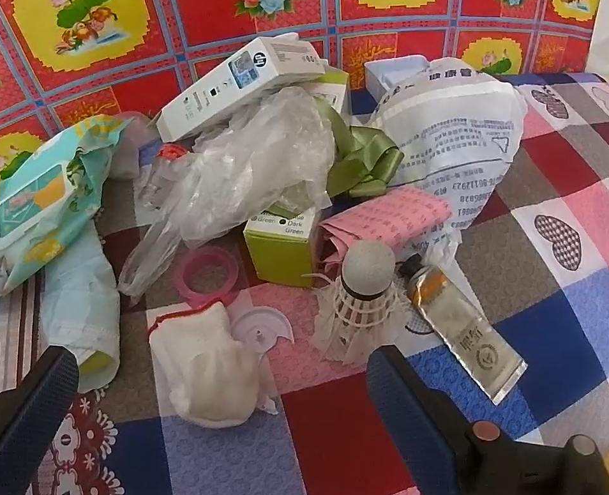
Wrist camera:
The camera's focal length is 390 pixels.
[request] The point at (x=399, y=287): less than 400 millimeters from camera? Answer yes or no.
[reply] Yes
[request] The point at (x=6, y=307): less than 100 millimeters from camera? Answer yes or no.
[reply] No
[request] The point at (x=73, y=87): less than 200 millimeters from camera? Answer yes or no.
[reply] No
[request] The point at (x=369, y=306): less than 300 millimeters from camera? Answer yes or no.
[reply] Yes
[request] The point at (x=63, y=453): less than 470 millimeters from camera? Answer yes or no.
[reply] Yes
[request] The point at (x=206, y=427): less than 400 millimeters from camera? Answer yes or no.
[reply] Yes
